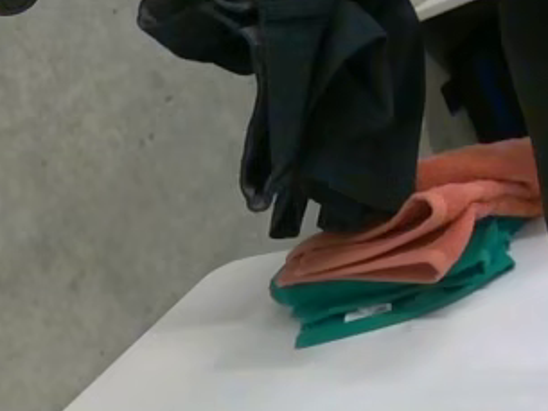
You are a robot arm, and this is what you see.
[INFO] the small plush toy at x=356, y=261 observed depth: not in view
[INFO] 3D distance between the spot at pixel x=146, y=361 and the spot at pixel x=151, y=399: 10.5 centimeters
